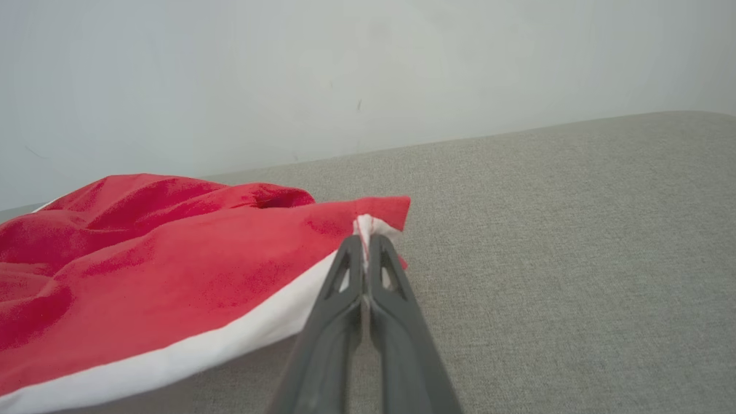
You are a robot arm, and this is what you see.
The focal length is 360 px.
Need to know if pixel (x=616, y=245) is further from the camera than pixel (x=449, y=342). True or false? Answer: true
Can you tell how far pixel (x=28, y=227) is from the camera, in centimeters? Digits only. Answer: 23.2
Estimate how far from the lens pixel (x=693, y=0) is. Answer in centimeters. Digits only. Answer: 39.6
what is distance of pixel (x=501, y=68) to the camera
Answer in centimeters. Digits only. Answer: 46.1
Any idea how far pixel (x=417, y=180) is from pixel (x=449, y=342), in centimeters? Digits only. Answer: 16.0
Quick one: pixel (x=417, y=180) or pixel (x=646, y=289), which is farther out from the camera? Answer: pixel (x=417, y=180)
